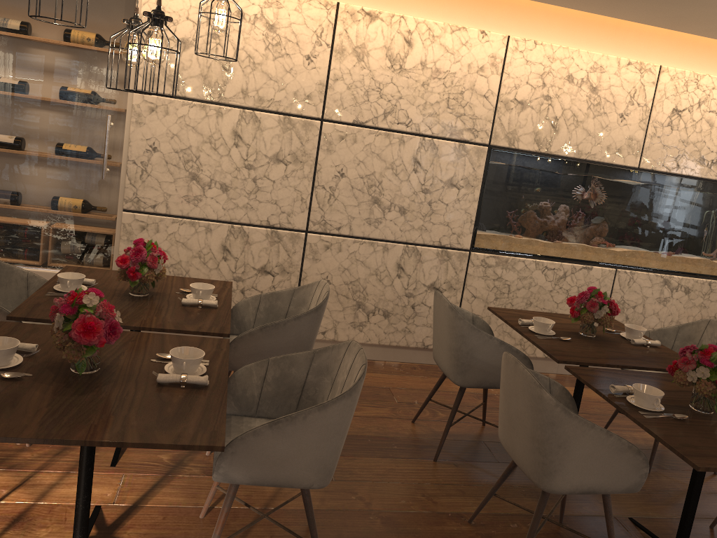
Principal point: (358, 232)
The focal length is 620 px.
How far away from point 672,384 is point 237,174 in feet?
9.46

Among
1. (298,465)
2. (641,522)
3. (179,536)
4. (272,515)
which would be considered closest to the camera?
(298,465)

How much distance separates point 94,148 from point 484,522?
3.24 metres

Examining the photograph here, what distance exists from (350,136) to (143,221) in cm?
152

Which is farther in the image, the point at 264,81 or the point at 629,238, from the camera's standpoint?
the point at 629,238

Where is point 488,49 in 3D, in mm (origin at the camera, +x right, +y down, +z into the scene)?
(924, -1305, 4410)

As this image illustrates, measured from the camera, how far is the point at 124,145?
4.10 meters

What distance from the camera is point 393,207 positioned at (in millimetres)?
4489

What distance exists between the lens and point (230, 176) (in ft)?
13.9

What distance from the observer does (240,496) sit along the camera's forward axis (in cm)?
276

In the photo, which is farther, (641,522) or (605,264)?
(605,264)

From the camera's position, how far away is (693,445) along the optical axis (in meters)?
2.27

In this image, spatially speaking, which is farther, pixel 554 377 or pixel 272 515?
pixel 554 377

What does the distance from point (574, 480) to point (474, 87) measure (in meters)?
2.89

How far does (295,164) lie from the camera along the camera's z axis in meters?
4.30

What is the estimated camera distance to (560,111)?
4594 mm

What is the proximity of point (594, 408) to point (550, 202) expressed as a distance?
1.53 m

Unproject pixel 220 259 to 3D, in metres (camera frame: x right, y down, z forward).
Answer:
(-0.96, 0.19, 4.32)

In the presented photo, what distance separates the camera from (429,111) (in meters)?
4.41

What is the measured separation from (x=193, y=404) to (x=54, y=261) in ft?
8.74

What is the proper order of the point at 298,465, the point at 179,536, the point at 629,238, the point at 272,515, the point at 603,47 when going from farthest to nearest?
the point at 629,238
the point at 603,47
the point at 272,515
the point at 179,536
the point at 298,465

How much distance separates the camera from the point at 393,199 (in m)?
4.48

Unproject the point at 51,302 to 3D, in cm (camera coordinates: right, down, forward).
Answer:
(-137, 31, 276)
